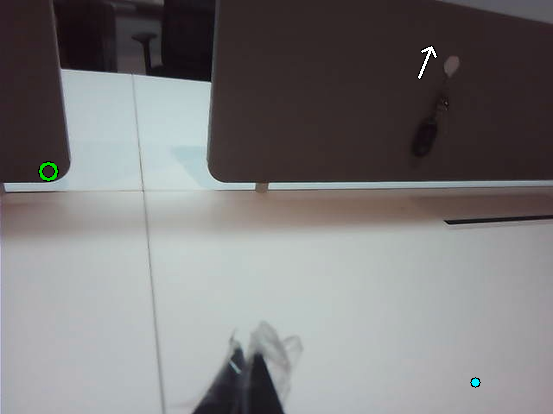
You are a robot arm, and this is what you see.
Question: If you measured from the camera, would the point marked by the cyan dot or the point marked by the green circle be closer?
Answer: point marked by the cyan dot

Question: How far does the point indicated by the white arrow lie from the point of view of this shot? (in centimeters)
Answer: 64.9

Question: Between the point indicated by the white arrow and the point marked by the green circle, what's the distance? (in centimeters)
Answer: 62.3

